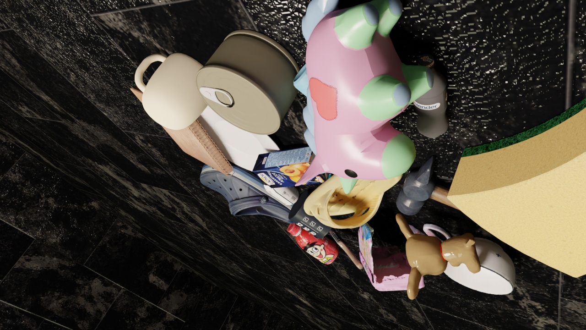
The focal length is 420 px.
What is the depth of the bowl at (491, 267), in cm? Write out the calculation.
Opposite edges: (447, 263), (511, 292)
Physical size ≈ 11.8 cm
Size in pixels = √((511 − 447)² + (292 − 263)²) = 70 px
Distance = focal length × physical size / size in pixels = 420 × 11.8 / 70 = 70.8 cm
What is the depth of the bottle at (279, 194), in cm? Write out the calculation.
Opposite edges: (265, 191), (299, 193)
Physical size ≈ 6.8 cm
Size in pixels = √((299 − 265)² + (193 − 191)²) = 34 px
Distance = focal length × physical size / size in pixels = 420 × 6.8 / 34 = 84.0 cm
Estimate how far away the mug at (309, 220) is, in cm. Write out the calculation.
Opposite edges: (299, 195), (323, 237)
Physical size ≈ 10.2 cm
Size in pixels = √((323 − 299)² + (237 − 195)²) = 48 px
Distance = focal length × physical size / size in pixels = 420 × 10.2 / 48 = 89.2 cm
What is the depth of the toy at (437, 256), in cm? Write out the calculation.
Opposite edges: (408, 224), (409, 298)
Physical size ≈ 11.3 cm
Size in pixels = √((409 − 408)² + (298 − 224)²) = 74 px
Distance = focal length × physical size / size in pixels = 420 × 11.3 / 74 = 64.1 cm
